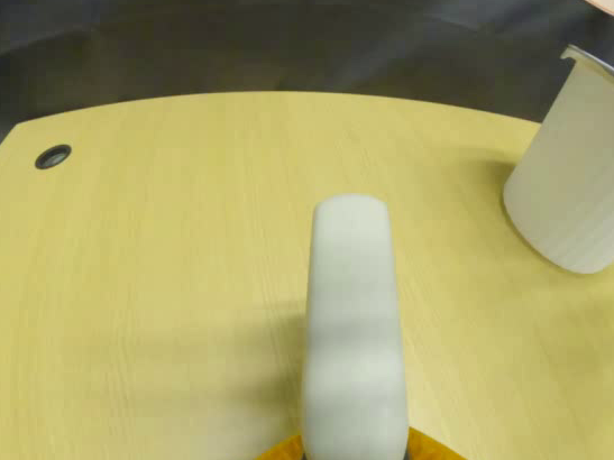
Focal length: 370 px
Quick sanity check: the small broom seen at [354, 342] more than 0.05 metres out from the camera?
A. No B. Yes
B. Yes
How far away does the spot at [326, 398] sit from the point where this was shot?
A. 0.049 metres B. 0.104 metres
B. 0.104 metres
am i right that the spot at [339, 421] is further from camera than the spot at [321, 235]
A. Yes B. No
B. No
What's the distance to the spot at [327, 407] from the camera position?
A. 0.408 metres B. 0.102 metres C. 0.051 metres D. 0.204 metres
B. 0.102 metres
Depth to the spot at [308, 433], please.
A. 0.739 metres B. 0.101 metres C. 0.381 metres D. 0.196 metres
B. 0.101 metres
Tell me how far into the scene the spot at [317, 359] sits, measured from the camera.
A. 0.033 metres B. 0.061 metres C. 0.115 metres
C. 0.115 metres
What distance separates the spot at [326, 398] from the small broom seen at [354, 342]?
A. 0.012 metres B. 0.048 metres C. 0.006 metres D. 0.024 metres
D. 0.024 metres
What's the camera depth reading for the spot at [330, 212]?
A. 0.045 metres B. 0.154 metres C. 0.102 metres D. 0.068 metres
B. 0.154 metres
